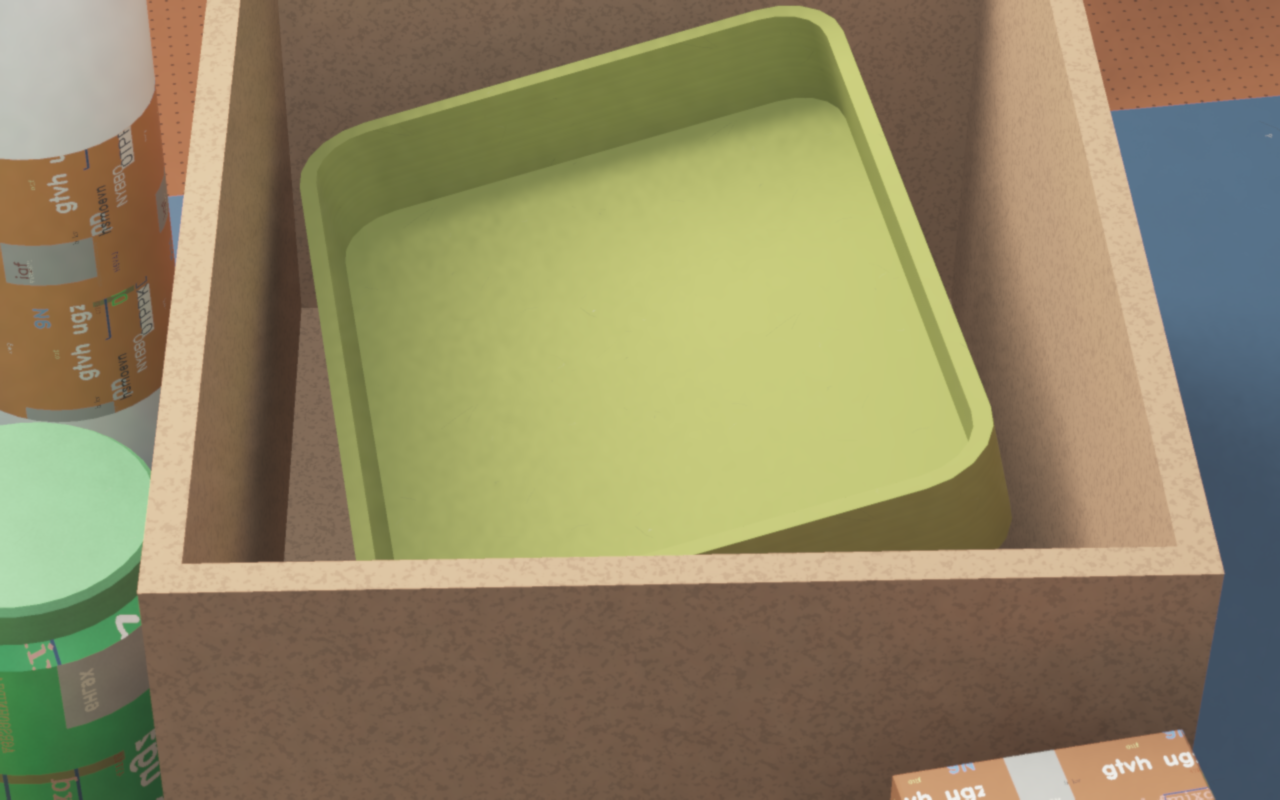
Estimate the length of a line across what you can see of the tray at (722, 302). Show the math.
Real size ~ 18.9 cm
Endpoints: (326, 362), (936, 270)
Size in pixels = sqrt((936 - 326)**2 + (362 - 270)**2) = 617 px
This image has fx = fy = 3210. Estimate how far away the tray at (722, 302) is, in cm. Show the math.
Distance from the camera = focal length * real size / size in pixels = 3210 * 18.9 / 617 = 98.3 cm
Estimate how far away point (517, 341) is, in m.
1.027
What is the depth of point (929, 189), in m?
1.158
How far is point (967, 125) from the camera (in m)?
1.139
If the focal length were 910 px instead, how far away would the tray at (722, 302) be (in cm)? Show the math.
Distance from the camera = focal length * real size / size in pixels = 910 * 18.9 / 617 = 27.9 cm
